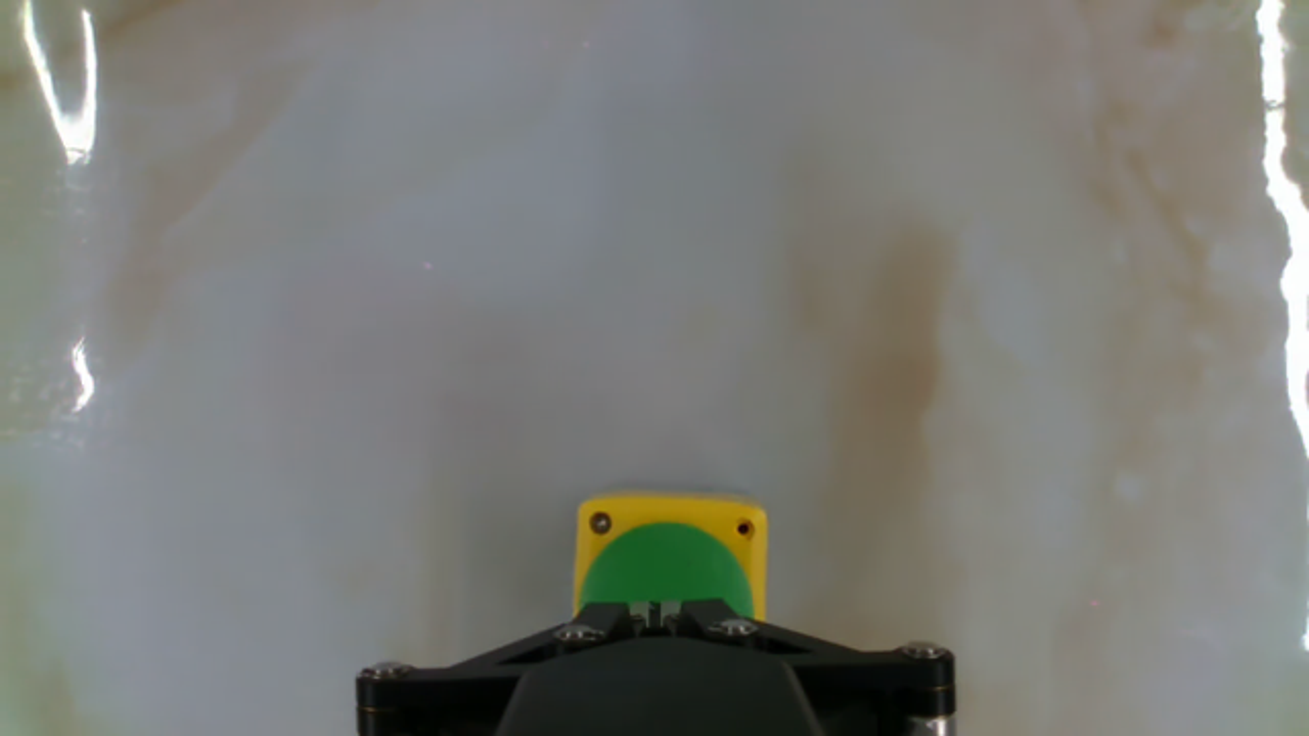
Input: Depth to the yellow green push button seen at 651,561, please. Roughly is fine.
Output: roughly 29 cm
